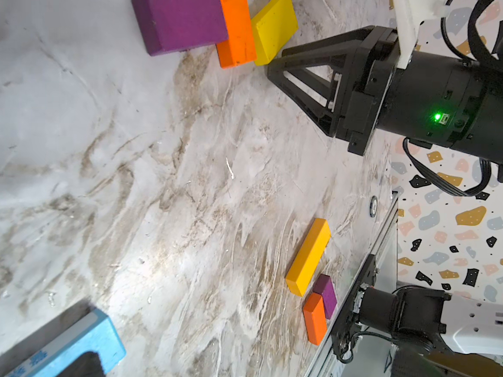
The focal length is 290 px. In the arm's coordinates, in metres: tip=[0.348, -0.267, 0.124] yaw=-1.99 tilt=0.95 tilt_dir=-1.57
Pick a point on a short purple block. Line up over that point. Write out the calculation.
Short purple block: pixel (179, 14)
Going straight down, the gripper lands at: (93, 279)
Offset right in the picture ≈ 0.049 m
Offset up in the picture ≈ 0.140 m
Picture right, in the arm's axes = (cos(yaw), sin(yaw)) = (cos(-1.99), sin(-1.99)) = (-0.407, -0.913)
Picture up, in the arm's axes = (-sin(yaw), cos(yaw)) = (0.913, -0.407)
Move = offset right * picture right + offset up * picture up = 0.049 * (-0.407, -0.913) + 0.140 * (0.913, -0.407) = (0.108, -0.102) m
Target = tip + move = (0.348, -0.267) + (0.108, -0.102) = (0.456, -0.369) m
Distance to move = sqrt(0.108^2 + (-0.102)^2) = 0.149 m
Lined up already (within 0.02 m)? 0.149 >= 0.02, so no
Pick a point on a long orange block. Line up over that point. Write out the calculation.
Long orange block: pixel (314, 306)
Going straight down, the gripper lands at: (93, 279)
Offset right in the picture ≈ 0.258 m
Offset up in the picture ≈ -0.114 m
Picture right, in the arm's axes = (cos(yaw), sin(yaw)) = (cos(-1.99), sin(-1.99)) = (-0.407, -0.913)
Picture up, in the arm's axes = (-sin(yaw), cos(yaw)) = (0.913, -0.407)
Move = offset right * picture right + offset up * picture up = 0.258 * (-0.407, -0.913) + (-0.114) * (0.913, -0.407) = (-0.209, -0.189) m
Target = tip + move = (0.348, -0.267) + (-0.209, -0.189) = (0.139, -0.456) m
Distance to move = sqrt((-0.209)^2 + (-0.189)^2) = 0.282 m
Lined up already (within 0.02 m)? 0.282 >= 0.02, so no
